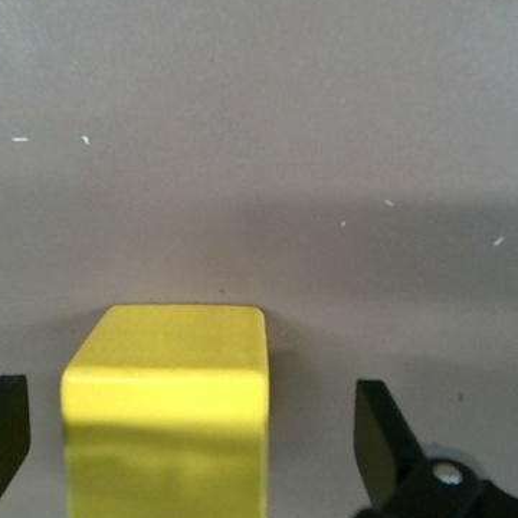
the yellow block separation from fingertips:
1.4 inches
